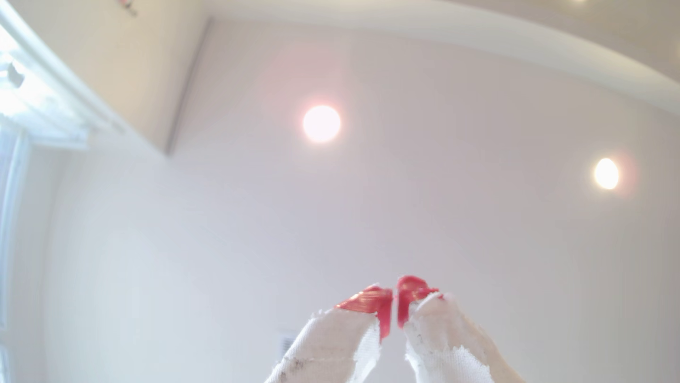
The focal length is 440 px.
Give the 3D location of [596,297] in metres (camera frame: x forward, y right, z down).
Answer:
(0.970, 0.633, 0.257)

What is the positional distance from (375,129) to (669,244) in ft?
3.219

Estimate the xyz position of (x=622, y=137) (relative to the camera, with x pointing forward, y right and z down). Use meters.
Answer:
(1.065, 0.791, -0.189)

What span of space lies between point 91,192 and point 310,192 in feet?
2.125

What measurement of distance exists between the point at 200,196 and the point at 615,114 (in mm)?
1196

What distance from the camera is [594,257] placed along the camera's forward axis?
0.992 metres

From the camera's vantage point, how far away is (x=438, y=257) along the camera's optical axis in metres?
0.992

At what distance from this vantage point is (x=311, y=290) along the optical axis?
3.213 feet

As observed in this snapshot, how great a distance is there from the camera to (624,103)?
1091 mm

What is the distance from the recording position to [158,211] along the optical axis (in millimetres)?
1018

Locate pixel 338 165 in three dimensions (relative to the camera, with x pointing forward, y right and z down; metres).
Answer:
(1.036, -0.044, -0.084)

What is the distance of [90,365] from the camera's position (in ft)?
3.057

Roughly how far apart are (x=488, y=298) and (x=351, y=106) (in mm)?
574

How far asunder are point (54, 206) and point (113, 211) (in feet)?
0.870

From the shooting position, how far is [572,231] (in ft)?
3.302

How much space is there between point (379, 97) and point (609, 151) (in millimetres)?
680

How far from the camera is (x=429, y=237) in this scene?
100.1 cm

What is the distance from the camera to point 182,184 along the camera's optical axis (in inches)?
40.58
